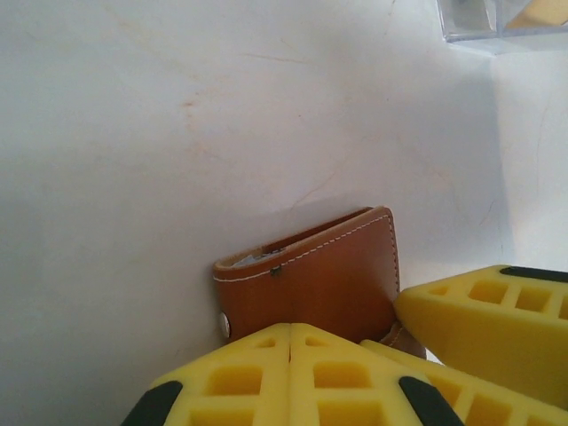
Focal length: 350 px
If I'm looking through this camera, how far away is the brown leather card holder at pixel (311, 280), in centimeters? 10.1
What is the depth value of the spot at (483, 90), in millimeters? 251
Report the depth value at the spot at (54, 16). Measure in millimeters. 73
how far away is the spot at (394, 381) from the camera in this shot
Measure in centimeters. 6.2
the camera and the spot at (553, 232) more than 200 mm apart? Yes.
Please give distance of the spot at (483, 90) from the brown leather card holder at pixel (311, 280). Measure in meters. 0.230
